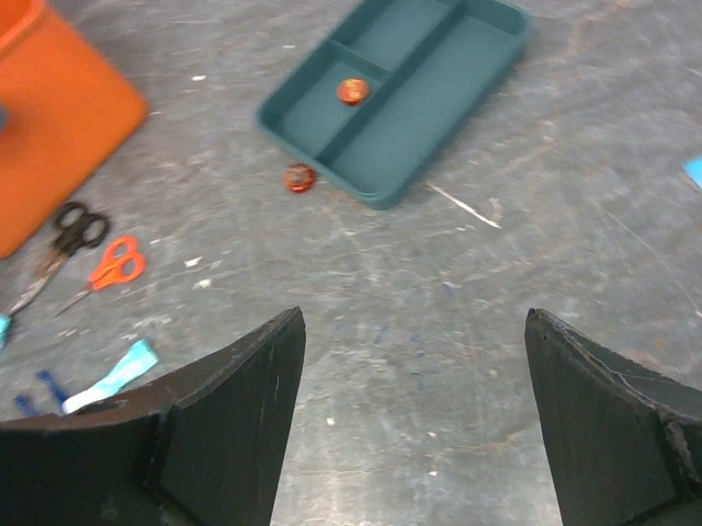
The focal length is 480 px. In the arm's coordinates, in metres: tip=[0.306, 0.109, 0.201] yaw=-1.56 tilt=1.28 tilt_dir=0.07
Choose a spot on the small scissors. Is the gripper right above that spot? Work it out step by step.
Small scissors: at (109, 274)
Spot straight below the gripper: (468, 393)
Offset right in the picture ~ -0.306 m
Offset up in the picture ~ 0.104 m
Picture right, in the arm's axes = (cos(yaw), sin(yaw)) = (cos(-1.56), sin(-1.56)) = (0.011, -1.000)
Picture up, in the arm's axes = (-sin(yaw), cos(yaw)) = (1.000, 0.011)
Move = offset right * picture right + offset up * picture up = -0.306 * (0.011, -1.000) + 0.104 * (1.000, 0.011) = (0.101, 0.307) m
New position = tip + move = (0.306, 0.109) + (0.101, 0.307) = (0.407, 0.416) m
Distance to move = sqrt(0.101**2 + 0.307**2) = 0.323 m
Lined up (within 0.02 m)? 0.323 >= 0.02, so no
